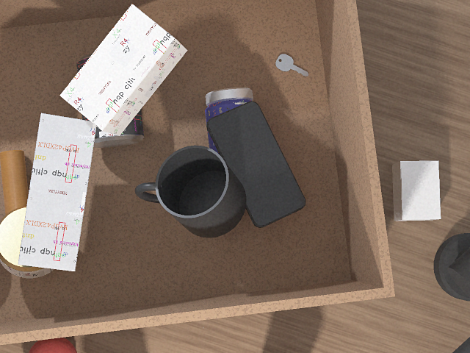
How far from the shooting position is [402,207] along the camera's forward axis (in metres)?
1.078

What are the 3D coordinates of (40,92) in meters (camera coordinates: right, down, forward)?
(-0.254, -0.110, 1.127)

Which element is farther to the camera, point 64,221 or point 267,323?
point 267,323

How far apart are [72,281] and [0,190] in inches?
5.89

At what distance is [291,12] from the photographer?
1.143m

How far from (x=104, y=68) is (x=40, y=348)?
36.3 centimetres

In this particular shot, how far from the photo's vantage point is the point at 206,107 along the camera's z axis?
1130 millimetres

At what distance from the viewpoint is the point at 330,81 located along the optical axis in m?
1.093

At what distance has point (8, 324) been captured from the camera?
1.038 meters

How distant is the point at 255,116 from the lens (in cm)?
106.4

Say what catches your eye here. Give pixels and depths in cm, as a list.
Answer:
- key (288, 65): 113.4 cm

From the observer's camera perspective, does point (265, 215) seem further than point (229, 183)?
Yes

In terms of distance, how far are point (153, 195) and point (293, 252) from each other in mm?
209

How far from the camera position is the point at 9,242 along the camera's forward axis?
1034mm

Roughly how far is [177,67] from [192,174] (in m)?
0.170

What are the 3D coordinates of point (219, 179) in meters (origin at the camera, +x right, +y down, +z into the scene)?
(-0.018, 0.004, 1.041)

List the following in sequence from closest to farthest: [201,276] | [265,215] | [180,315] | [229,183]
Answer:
[180,315] < [229,183] < [265,215] < [201,276]

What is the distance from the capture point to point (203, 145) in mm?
1126
